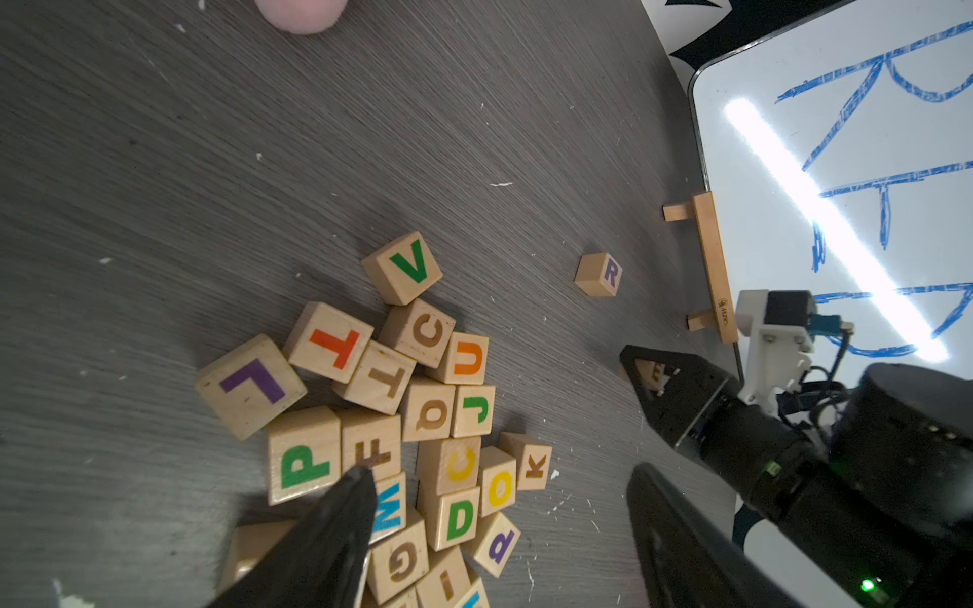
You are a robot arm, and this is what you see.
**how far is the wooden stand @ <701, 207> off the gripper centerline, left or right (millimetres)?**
right 257 millimetres

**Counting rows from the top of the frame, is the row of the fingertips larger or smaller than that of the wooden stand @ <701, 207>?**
larger

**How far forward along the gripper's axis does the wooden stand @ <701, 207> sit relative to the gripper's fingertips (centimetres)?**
35.5 centimetres

